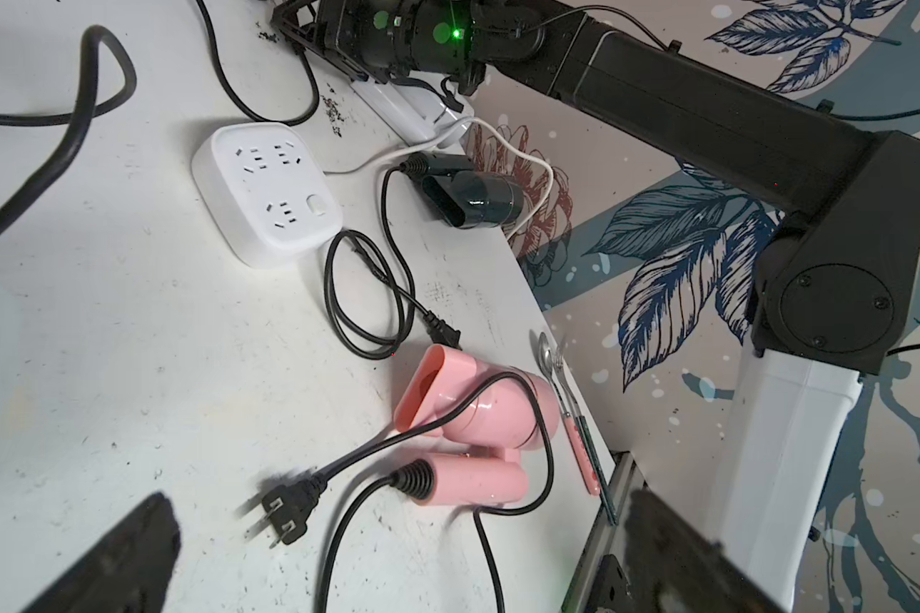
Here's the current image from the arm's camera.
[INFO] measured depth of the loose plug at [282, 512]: 263 millimeters.
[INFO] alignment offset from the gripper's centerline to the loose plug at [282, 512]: 63 millimeters to the left, 154 millimeters down.
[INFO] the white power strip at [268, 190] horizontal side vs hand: Left.
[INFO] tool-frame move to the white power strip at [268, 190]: 91 millimeters to the left, 34 millimeters down, 254 millimeters forward.
